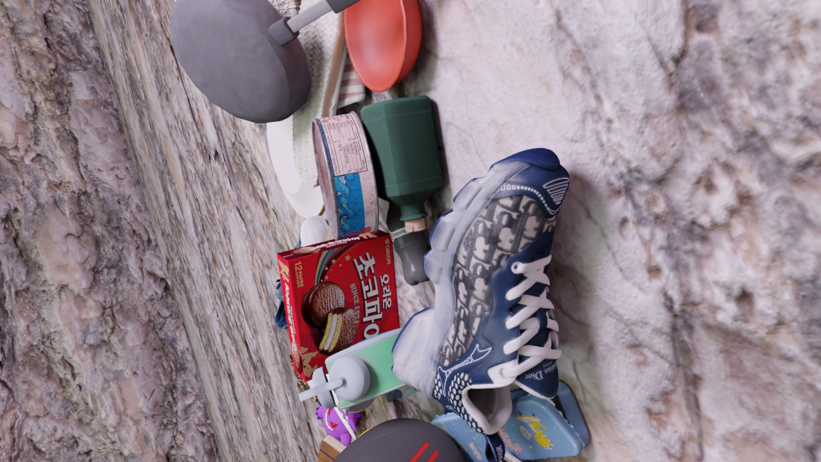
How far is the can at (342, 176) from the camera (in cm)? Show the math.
Edge pixels: (334, 115), (357, 235)
True size parallel to the image plane ≈ 12.9 cm
Size in the image = √((357 − 334)² + (235 − 115)²) = 122 px
Focal length ≈ 590 px
Distance from the camera = focal length × true size / size in the image = 590 × 12.9 / 122 = 62.4 cm
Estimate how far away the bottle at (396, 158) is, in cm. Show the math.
Edge pixels: (394, 99), (418, 219)
True size parallel to the image plane ≈ 12.3 cm
Size in the image = √((418 − 394)² + (219 − 99)²) = 122 px
Distance from the camera = focal length × true size / size in the image = 590 × 12.3 / 122 = 59.5 cm
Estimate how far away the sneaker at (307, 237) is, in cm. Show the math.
Edge pixels: (322, 216), (275, 324)
True size parallel to the image plane ≈ 18.3 cm
Size in the image = √((322 − 275)² + (324 − 216)²) = 118 px
Distance from the camera = focal length × true size / size in the image = 590 × 18.3 / 118 = 91.5 cm
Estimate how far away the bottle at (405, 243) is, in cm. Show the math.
Edge pixels: (392, 202), (416, 284)
True size parallel to the image plane ≈ 9.4 cm
Size in the image = √((416 − 392)² + (284 − 202)²) = 85 px
Distance from the camera = focal length × true size / size in the image = 590 × 9.4 / 85 = 65.2 cm
